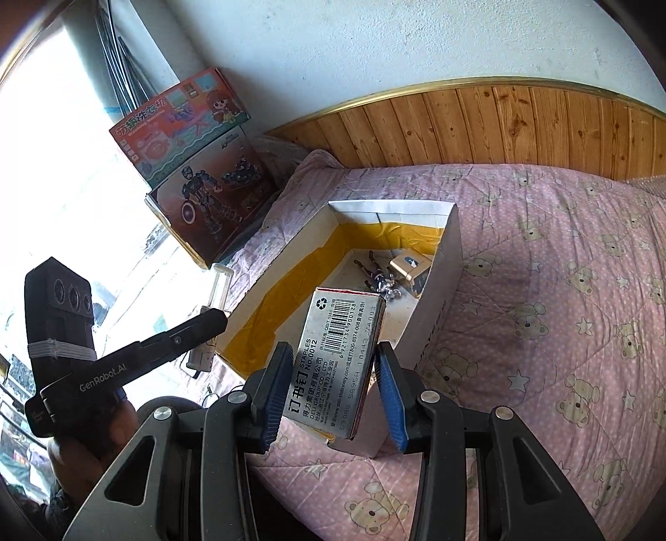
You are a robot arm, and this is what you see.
I'm trying to figure out how much farther back pixel 484,88 is than pixel 177,425. Any idea in millimetres? -> 313 mm
How far apart, point to point, are pixel 484,88 and pixel 418,239 in millimetres? -> 430 mm
What's the z-distance of pixel 241,182 from the camera in millimetres? -> 853 mm
What distance is there between pixel 241,182 and pixel 177,425 in millimetres? -> 936 mm
Is it the case that pixel 385,239 is closer to the camera than pixel 233,136? (Y/N) -> Y
Camera distance of pixel 418,239 in millimetres? -> 371 mm
